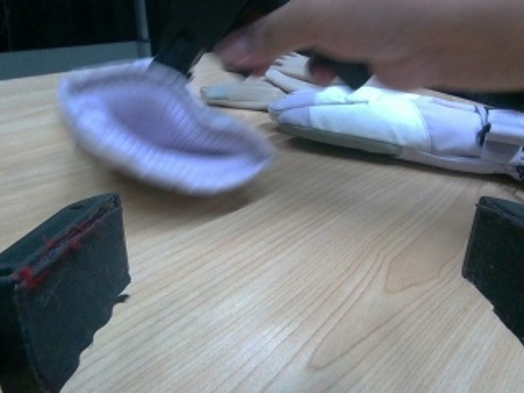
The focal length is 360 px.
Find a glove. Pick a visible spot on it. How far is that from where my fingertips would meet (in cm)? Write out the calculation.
Where the fingertips would meet: at (292, 220), depth ≈ 11.4 cm
Glove: at (439, 133), depth ≈ 26.7 cm
Forward = object depth − fingertip depth = 26.7 − 11.4 = 15.3 cm
Right of the fingertips ≈ 12.4 cm
Down from the fingertips ≈ -5.5 cm
Distance = √(forward² + right² + down²) = √(15.3² + 12.4² + (-5.5)²) = 20.4 cm
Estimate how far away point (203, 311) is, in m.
0.158
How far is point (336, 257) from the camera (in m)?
0.192
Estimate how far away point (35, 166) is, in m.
0.255
